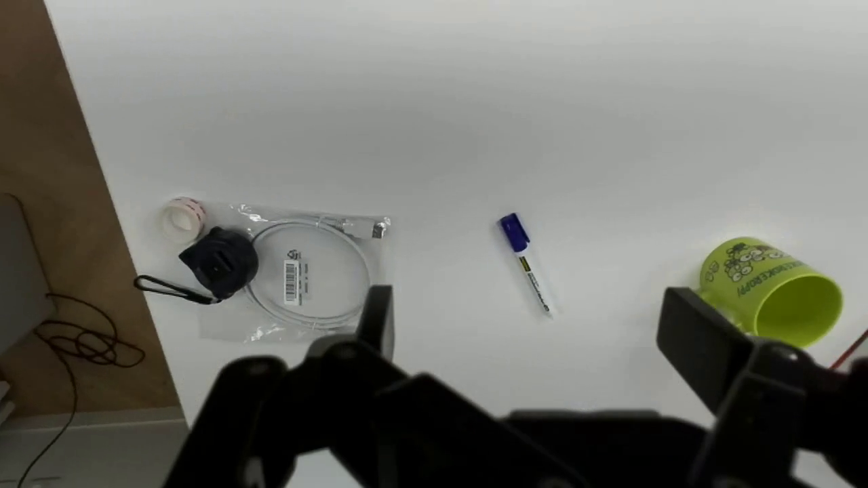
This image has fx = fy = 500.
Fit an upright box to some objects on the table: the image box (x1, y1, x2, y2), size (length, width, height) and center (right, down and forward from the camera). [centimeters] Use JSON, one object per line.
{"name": "white tape roll", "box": [159, 197, 205, 244], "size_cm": [4.5, 3.9, 1.8], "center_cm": [-24.5, -2.4, 49.0]}

